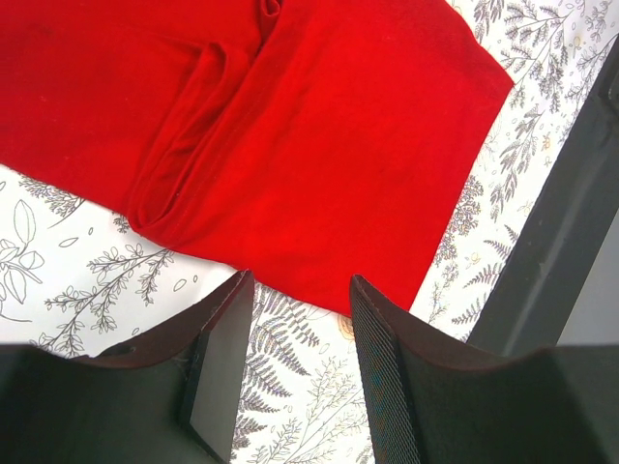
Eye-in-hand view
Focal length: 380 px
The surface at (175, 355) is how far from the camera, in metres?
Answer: Around 0.069 m.
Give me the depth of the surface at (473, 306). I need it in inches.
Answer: Its depth is about 12.7 in.
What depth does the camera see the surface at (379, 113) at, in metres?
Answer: The surface at (379, 113) sits about 0.248 m away.
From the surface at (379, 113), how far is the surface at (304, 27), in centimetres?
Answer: ~7.1 cm
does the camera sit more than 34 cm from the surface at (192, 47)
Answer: No.
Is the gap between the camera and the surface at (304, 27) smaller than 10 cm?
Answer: No.
